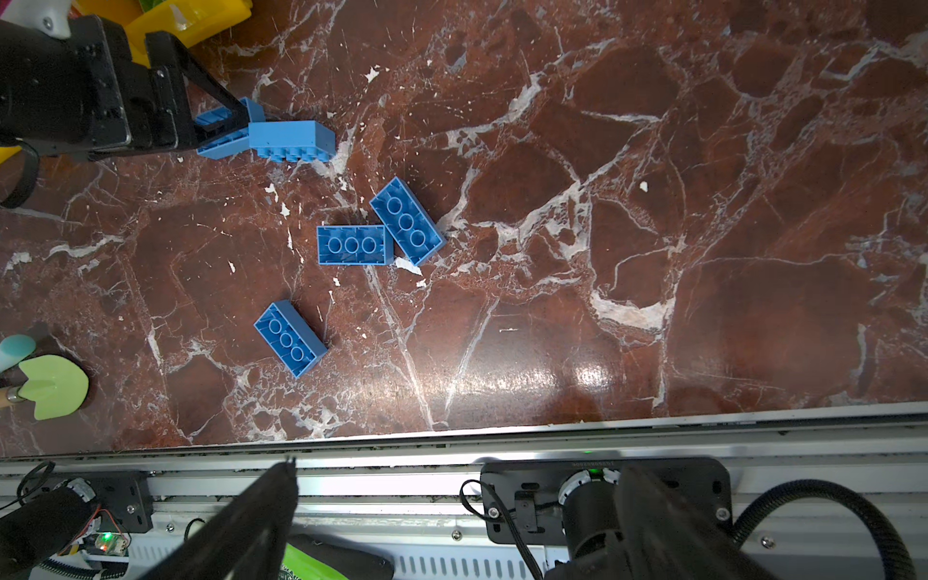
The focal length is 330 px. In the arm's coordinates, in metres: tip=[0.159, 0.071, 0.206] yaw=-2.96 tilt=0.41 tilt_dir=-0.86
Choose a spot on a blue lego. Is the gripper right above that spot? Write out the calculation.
Blue lego: pixel (282, 327)
Where the gripper would land: (497, 325)
Error right in the picture ~ -0.199 m
Error up in the picture ~ -0.004 m
Picture right, in the arm's axes = (cos(yaw), sin(yaw)) = (cos(-2.96), sin(-2.96)) = (-0.984, -0.181)
Picture up, in the arm's axes = (-sin(yaw), cos(yaw)) = (0.181, -0.984)
Move = error right * picture right + error up * picture up = -0.199 * (-0.984, -0.181) + (-0.004) * (0.181, -0.984) = (0.195, 0.040) m
Goal = tip + move = (0.159, 0.071) + (0.195, 0.040) = (0.354, 0.111) m
Distance to move = sqrt(0.195**2 + 0.040**2) = 0.199 m
Lined up (within 0.02 m)? 0.199 >= 0.02, so no
